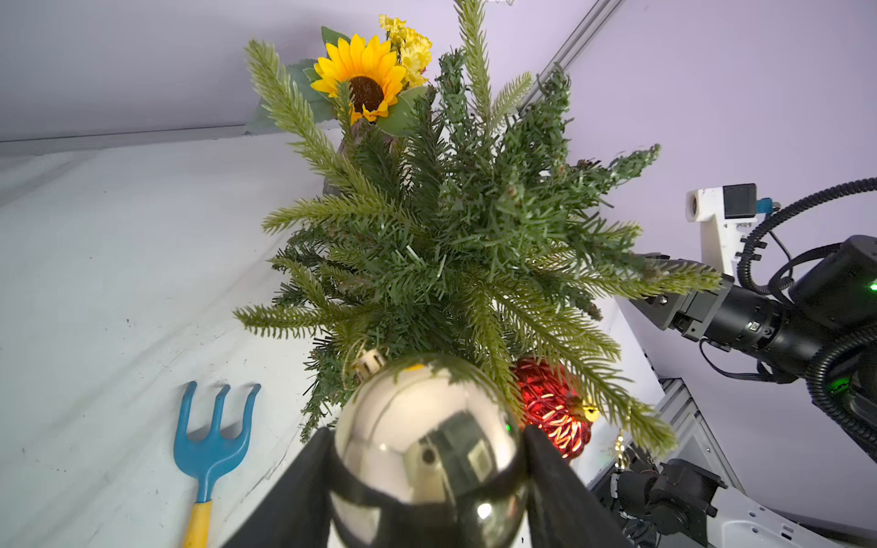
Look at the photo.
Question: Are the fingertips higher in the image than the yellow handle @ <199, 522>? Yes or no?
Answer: Yes.

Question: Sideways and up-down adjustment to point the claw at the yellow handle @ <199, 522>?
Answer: Left: 0.234m and down: 0.264m.

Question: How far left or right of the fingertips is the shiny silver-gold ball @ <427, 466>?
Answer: Left: 0.001m.

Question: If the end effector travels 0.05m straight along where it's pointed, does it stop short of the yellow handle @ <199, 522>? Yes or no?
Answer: Yes.

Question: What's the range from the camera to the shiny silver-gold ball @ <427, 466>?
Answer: About 0.069m.

